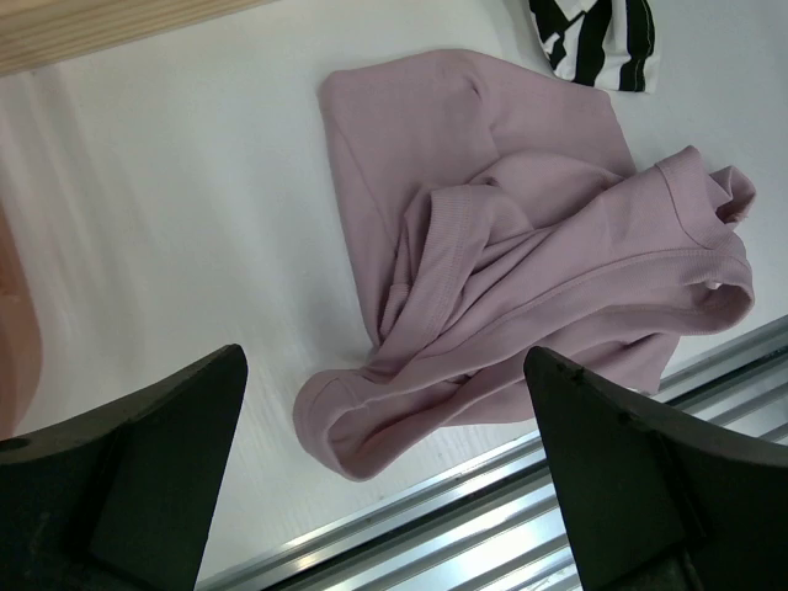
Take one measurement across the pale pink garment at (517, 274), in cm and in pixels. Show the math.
True size: about 25.2 cm
Edges: (351, 260), (753, 294)
Size in the image = sqrt((753 - 351)^2 + (294 - 260)^2) = 403 px
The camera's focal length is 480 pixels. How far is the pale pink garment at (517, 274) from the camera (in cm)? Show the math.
Distance = focal length * true size / size in the image = 480 * 25.2 / 403 = 30.0 cm
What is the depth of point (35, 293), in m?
0.295
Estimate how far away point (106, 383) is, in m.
0.300
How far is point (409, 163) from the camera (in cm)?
32.9
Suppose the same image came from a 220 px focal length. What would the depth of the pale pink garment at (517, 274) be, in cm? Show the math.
Distance = focal length * true size / size in the image = 220 * 25.2 / 403 = 13.8 cm
